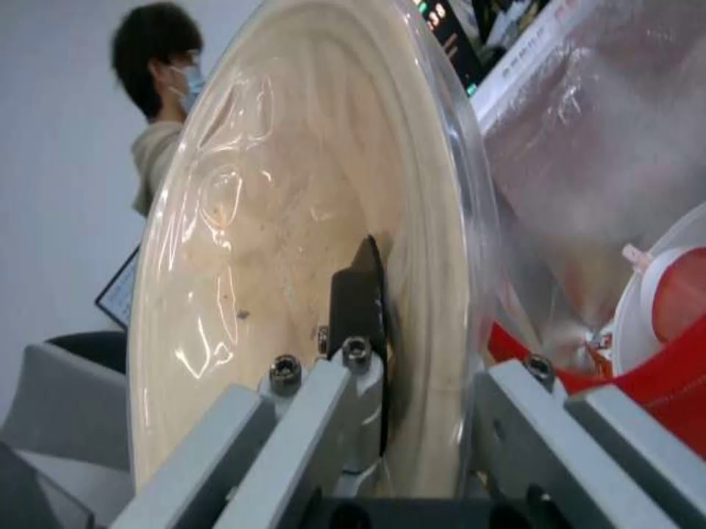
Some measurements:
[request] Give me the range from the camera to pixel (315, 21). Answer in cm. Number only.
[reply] 15.2
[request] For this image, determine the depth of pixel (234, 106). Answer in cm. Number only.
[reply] 19.1
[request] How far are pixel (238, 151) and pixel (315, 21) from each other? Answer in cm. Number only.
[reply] 7.0
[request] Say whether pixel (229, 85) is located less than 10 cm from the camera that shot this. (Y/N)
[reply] N.
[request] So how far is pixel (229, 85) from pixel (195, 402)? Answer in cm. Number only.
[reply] 12.4
